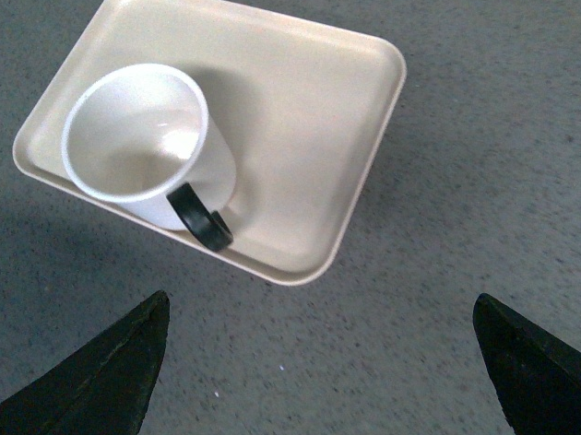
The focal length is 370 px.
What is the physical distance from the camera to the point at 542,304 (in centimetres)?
24.1

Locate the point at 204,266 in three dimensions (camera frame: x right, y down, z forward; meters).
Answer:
(-0.066, 0.038, 0.281)

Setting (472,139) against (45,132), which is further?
(45,132)

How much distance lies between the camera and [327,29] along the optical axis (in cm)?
33.1

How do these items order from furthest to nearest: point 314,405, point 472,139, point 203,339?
point 472,139
point 203,339
point 314,405

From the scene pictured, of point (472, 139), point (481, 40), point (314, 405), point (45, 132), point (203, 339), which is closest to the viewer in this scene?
point (314, 405)

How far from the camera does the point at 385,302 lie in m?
0.255

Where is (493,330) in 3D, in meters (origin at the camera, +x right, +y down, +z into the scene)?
(0.051, 0.028, 0.090)

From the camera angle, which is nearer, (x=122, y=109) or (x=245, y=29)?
(x=122, y=109)

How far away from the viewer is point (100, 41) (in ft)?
1.238

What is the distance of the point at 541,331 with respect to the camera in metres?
0.082

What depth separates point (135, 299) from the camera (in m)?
0.280

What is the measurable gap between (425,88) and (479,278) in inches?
6.40

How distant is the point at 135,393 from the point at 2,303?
292 mm

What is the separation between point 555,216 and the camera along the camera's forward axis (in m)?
0.260

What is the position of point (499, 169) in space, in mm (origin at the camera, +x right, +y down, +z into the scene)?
(159, -37, 277)

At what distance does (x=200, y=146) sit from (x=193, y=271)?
0.107 meters

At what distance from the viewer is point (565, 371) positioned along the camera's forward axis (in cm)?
7.0

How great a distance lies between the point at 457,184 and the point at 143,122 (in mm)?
243

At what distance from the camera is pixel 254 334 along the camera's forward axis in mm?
260

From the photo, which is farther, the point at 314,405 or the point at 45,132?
the point at 45,132

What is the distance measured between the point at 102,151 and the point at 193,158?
8.2 cm
